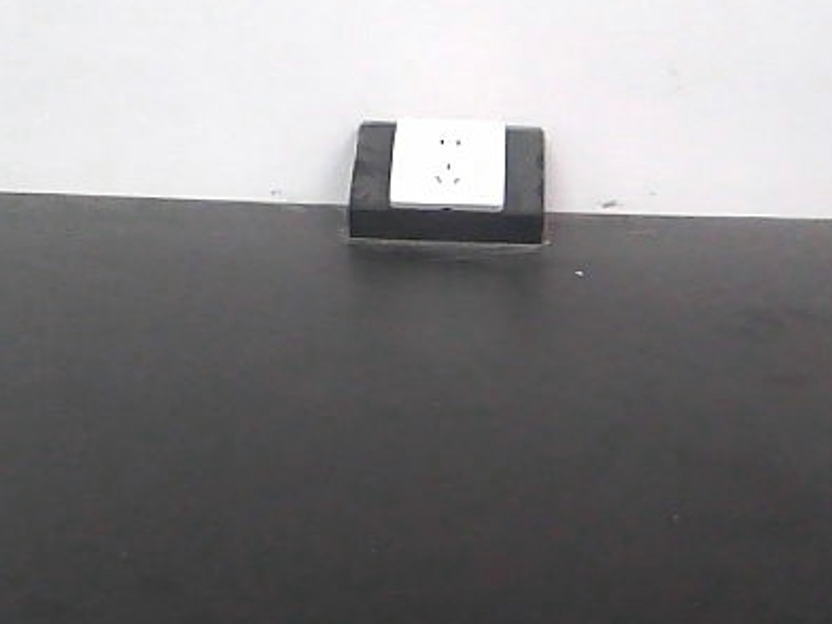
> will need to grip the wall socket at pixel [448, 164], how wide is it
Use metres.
0.085 m.
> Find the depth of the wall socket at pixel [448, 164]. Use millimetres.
794 mm.
